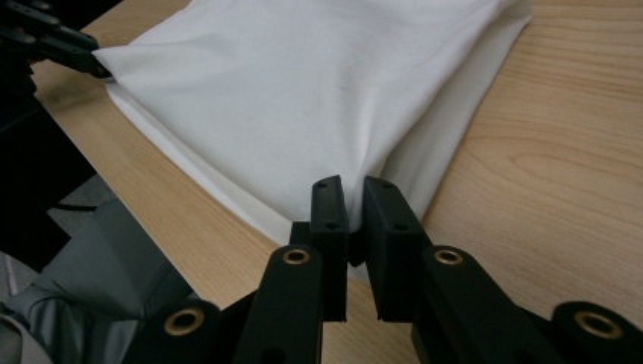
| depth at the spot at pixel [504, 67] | 168mm |
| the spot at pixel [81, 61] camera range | 294mm |
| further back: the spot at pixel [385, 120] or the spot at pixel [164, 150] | the spot at pixel [164, 150] |
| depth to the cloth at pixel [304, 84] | 189mm |
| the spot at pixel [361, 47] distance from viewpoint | 189mm |
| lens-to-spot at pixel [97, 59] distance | 295mm |
